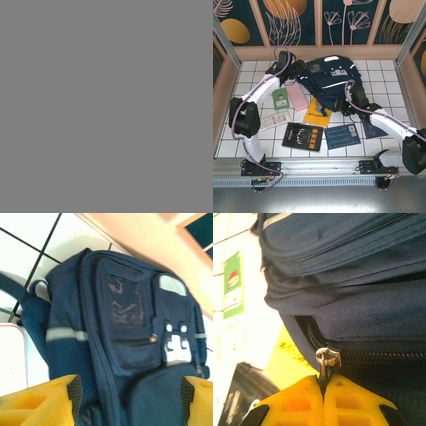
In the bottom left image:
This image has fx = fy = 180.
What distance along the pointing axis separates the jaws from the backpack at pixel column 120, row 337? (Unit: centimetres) The backpack at pixel column 120, row 337: 14.0 centimetres.
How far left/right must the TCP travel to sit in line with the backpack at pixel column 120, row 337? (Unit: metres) I'd say 0.013 metres to the left.
